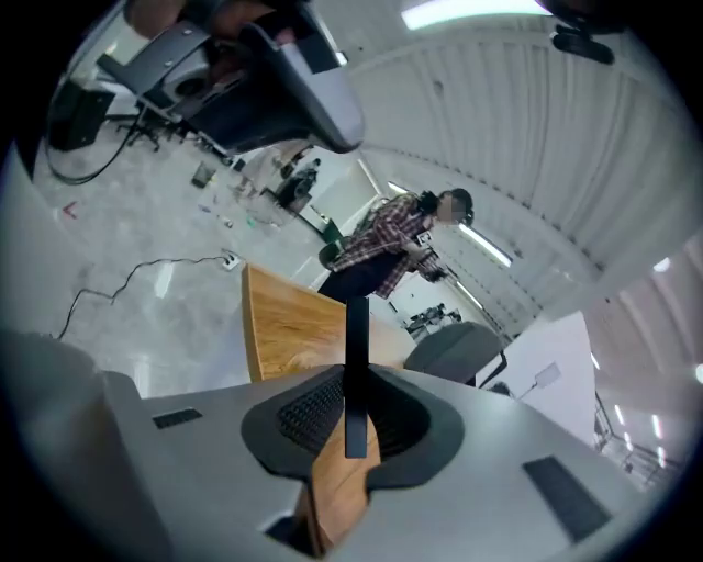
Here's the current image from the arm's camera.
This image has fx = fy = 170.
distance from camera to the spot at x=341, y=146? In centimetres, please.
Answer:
Somewhere near 9.6 centimetres.
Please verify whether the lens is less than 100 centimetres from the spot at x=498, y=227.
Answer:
no
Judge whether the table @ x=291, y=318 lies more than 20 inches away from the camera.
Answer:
no
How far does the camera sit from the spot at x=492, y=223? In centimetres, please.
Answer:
230.6 centimetres or so.
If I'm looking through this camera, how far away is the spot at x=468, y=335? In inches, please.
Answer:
16.3 inches from the camera.
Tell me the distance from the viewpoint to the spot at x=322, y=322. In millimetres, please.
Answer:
That's 300 millimetres.
